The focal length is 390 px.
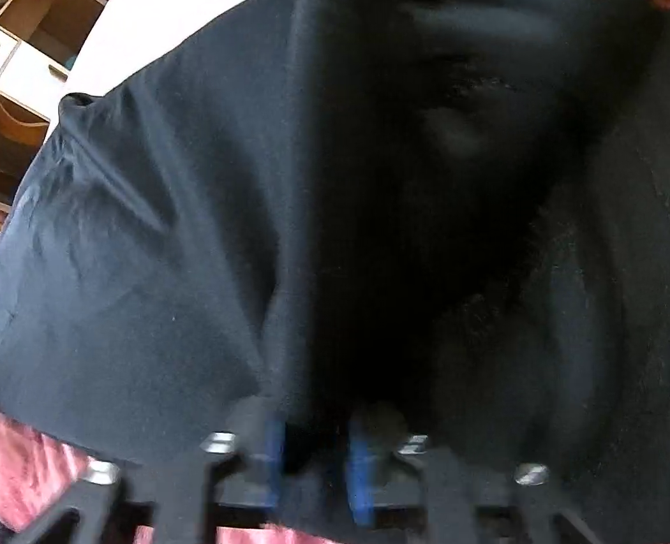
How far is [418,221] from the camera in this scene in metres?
0.093

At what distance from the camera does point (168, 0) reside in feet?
0.919

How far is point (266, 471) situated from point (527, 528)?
0.049 meters

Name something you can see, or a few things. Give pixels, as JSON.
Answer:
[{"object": "pants", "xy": [444, 138]}]

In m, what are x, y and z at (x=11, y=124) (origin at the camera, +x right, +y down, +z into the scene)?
(-1.133, -0.520, 0.947)

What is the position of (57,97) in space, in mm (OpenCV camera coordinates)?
(-1099, -698, 1153)

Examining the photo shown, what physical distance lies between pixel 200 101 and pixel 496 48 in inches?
4.93

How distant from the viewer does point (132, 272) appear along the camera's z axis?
161 mm

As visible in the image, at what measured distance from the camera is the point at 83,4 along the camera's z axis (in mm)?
1350

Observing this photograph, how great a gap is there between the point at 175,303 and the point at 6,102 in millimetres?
1493

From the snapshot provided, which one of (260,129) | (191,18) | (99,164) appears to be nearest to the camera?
(260,129)

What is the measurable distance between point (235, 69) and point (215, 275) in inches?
3.57

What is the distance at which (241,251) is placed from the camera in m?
0.130

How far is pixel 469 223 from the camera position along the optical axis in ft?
0.313

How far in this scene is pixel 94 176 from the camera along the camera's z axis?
194 mm

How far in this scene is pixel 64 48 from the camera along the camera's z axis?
1.499m

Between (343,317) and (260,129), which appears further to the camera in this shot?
(260,129)

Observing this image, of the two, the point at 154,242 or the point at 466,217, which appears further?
the point at 154,242
